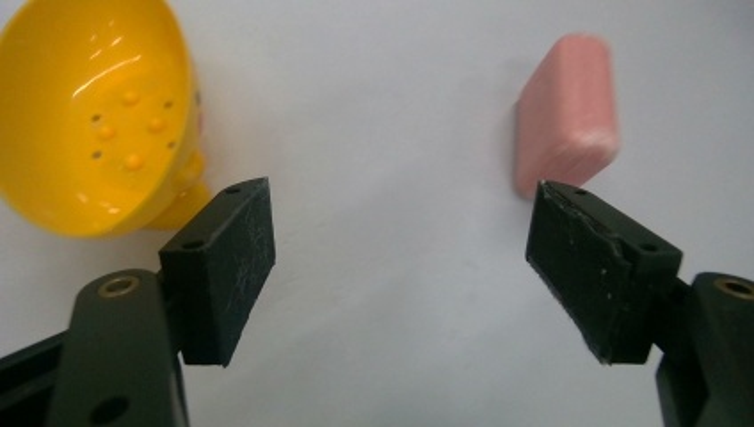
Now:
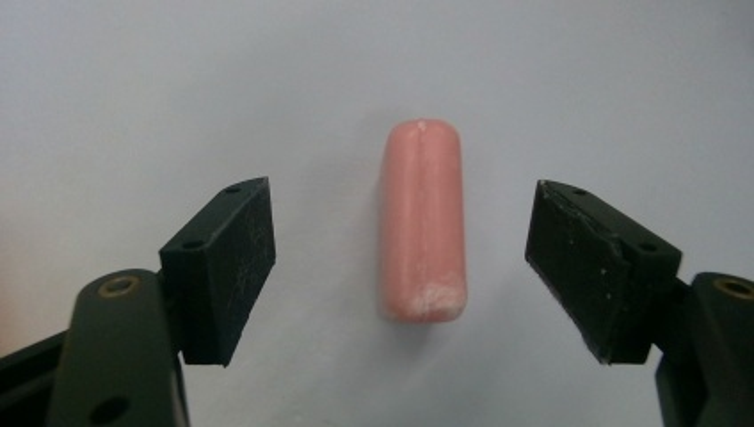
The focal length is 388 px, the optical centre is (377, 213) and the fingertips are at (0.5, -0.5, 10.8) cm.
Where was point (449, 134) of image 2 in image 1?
[602, 43]
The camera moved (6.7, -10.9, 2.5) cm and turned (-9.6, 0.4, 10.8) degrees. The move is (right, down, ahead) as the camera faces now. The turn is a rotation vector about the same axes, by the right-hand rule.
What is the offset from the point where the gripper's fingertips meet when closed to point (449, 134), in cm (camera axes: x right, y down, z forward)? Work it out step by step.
Same point in image 1: (602, 43)
Lens distortion: small
Corrected for the turn = (602, 43) rotated by (9.6, -0.4, -10.8) degrees = (576, -85)
Disparity in y = -85 - 134 = -219 px
Pixels from centre = -85 - 213 = -298 px
Depth = (focal length * move down - pixels from centre * move ahead) / disparity = (388 * (-10.9) - (-298) * 2.5) / (-219) = (-4229.2 - (-745)) / (-219) = -3484.2 / (-219) = 15.9 cm
Right of the camera = (x - centre x) * depth / focal length = (449 - 377) * 15.9 / 388 = 3.0 cm
Down from the camera = (y - centre y) * depth / focal length = (134 - 213) * 15.9 / 388 = -3.2 cm
Offset = (right, down, depth) - fingertips = (3.0, -3.2, 15.9) - (0.5, -0.5, 10.8) = (2.5, -2.7, 5.1) cm
Is that point where the fingertips would close? no
